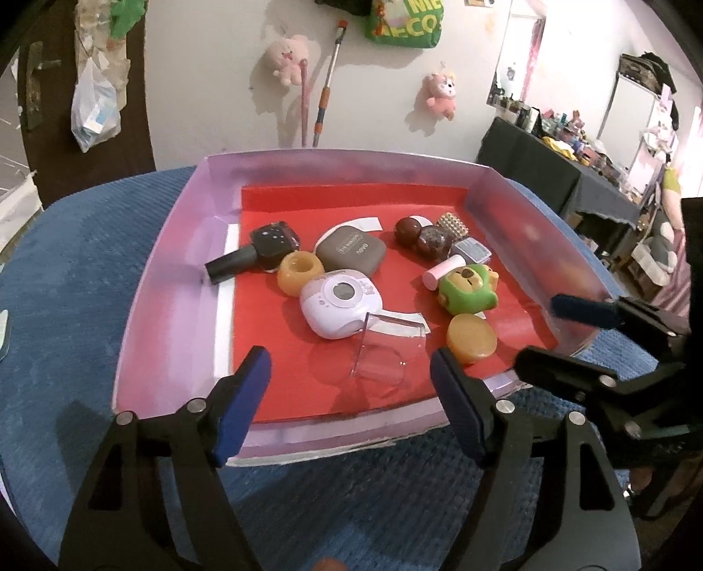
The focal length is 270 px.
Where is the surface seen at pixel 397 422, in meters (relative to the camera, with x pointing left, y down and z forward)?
(-0.028, 0.082, 0.141)

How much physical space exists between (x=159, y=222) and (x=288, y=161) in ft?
0.515

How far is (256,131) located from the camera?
1107 mm

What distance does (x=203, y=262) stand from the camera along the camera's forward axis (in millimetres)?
204

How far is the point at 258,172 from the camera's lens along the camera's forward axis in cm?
23.0

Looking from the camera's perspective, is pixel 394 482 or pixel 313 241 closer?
pixel 394 482

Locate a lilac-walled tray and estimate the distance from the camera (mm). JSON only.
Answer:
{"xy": [176, 264], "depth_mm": 149}

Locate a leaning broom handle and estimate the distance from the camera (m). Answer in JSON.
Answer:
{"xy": [327, 84], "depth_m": 0.911}

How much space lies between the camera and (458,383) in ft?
0.279

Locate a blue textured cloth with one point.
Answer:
(66, 272)

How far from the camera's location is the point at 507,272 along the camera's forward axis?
246 mm

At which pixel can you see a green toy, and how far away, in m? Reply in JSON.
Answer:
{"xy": [468, 290], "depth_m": 0.181}

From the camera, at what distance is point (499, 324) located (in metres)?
0.198

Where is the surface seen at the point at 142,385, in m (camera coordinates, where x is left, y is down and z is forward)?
(0.089, 0.045, 0.085)

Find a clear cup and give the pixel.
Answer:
(382, 352)

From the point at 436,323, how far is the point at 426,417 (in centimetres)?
7.4

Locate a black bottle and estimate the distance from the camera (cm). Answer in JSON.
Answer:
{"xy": [259, 251], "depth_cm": 19.9}

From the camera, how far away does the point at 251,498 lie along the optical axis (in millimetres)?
101

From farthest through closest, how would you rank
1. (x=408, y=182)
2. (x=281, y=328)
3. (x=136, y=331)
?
1. (x=408, y=182)
2. (x=281, y=328)
3. (x=136, y=331)

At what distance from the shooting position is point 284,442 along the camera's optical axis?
0.125 meters

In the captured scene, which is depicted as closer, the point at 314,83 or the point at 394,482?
the point at 394,482

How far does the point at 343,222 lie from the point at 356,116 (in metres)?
1.149

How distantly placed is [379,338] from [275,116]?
1.267 m
